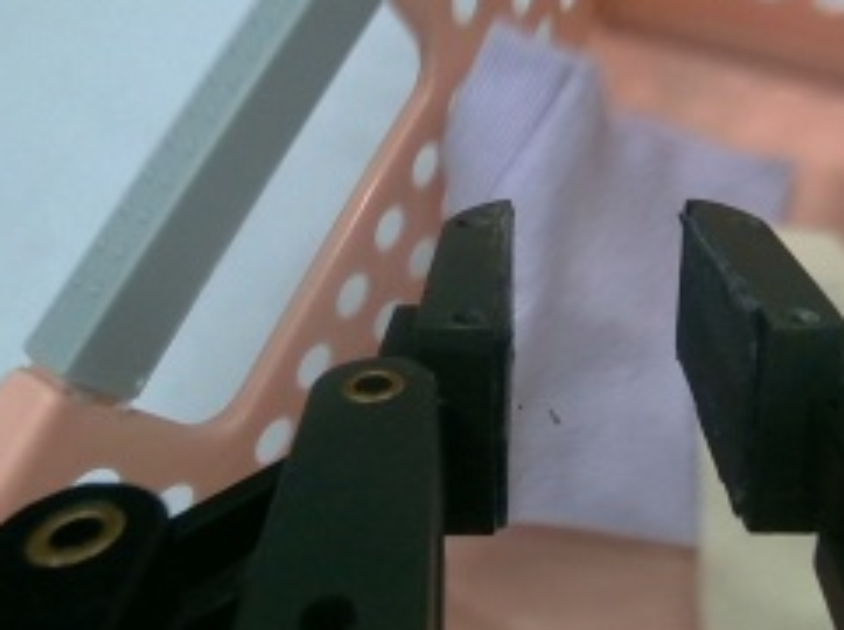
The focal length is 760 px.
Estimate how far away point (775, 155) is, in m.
0.179
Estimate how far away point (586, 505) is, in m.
0.156
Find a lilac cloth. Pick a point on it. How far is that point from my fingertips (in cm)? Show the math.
Where the fingertips would meet: at (598, 271), depth ≈ 11.2 cm
Lilac cloth: at (597, 173), depth ≈ 17.8 cm
Forward = object depth − fingertip depth = 17.8 − 11.2 = 6.6 cm
Right of the fingertips ≈ 0.5 cm
Down from the fingertips ≈ -1.9 cm
Total distance = √(forward² + right² + down²) = √(6.6² + 0.5² + (-1.9)²) = 6.9 cm
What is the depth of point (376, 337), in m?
0.157
